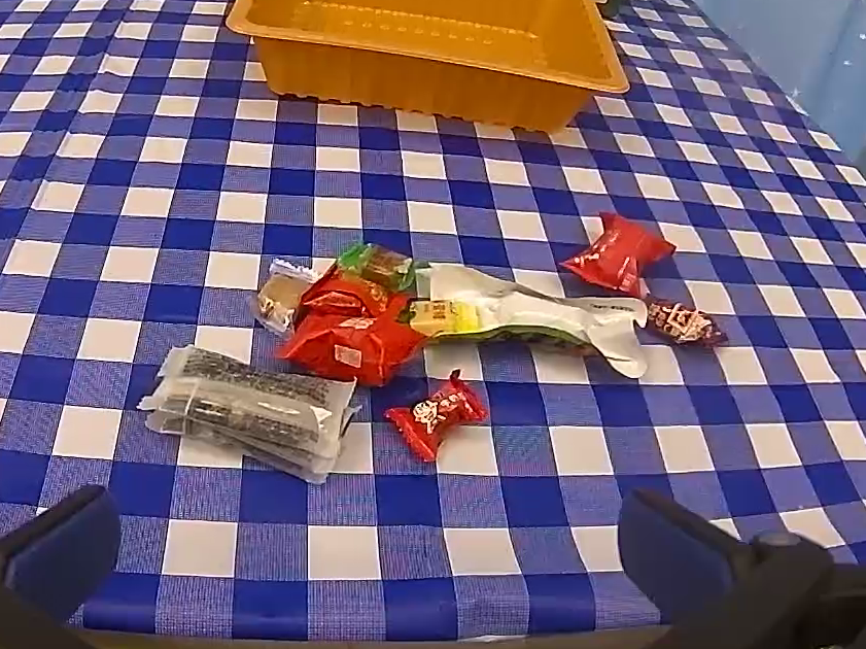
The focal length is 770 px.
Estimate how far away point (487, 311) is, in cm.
38.1
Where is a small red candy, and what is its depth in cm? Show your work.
Position in the image: (451, 405)
Endpoints: (406, 439), (472, 390)
Apparent span = √((472 - 406)² + (439 - 390)²) = 82 px
True span ≈ 3.6 cm
Distance = focal length · true span / apparent span = 770 · 3.6 / 82 = 33.8 cm
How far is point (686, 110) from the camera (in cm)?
59.4
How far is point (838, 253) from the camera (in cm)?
47.9
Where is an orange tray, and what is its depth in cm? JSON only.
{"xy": [480, 24], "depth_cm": 63.5}
